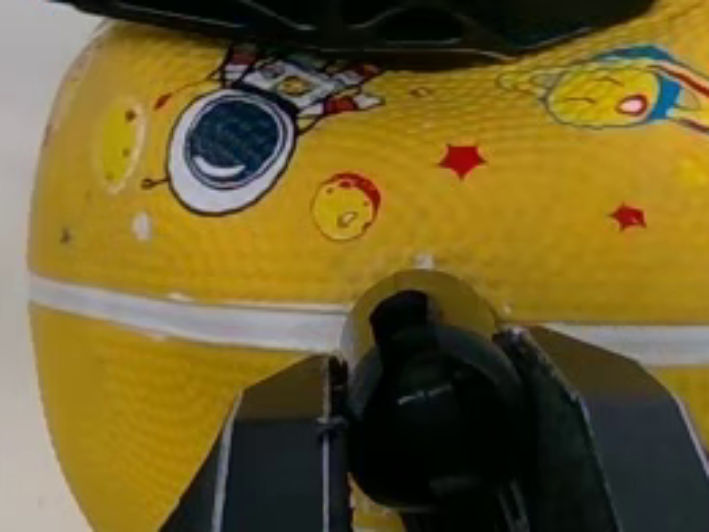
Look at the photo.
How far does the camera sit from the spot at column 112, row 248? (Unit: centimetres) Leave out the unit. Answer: 14.0
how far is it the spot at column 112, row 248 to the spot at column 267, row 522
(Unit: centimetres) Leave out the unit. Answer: 7.8
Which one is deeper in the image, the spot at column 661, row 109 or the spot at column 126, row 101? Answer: spot at column 126, row 101
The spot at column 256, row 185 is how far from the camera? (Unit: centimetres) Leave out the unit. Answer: 13.5
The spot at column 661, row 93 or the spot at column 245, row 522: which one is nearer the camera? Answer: spot at column 245, row 522
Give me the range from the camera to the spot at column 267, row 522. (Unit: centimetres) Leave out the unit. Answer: 6.9
